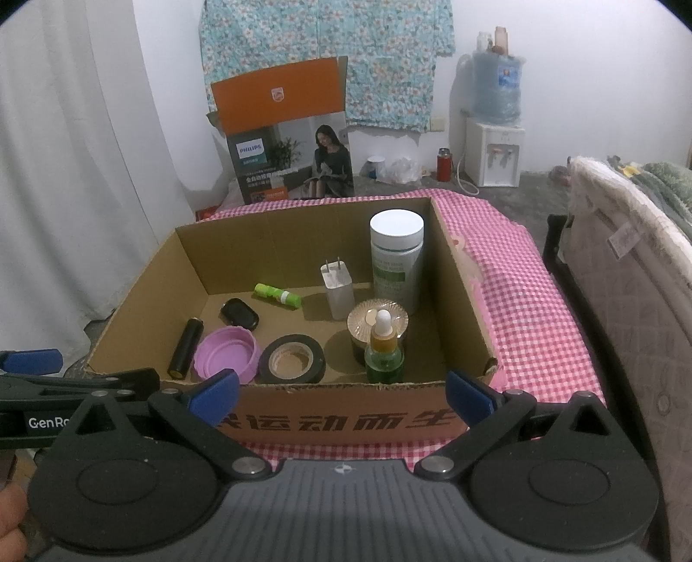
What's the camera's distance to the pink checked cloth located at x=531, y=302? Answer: 32.7 cm
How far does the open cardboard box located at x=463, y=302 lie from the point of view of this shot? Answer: 22.4 cm
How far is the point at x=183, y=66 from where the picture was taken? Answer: 113.2 cm
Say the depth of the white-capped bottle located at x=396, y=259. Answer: 29.7 cm
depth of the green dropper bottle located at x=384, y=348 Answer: 23.7 cm
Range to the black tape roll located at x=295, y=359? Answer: 31.8 cm
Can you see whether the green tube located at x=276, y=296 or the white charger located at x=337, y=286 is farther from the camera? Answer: The green tube
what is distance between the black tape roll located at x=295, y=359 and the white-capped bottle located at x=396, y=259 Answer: 14.0 cm
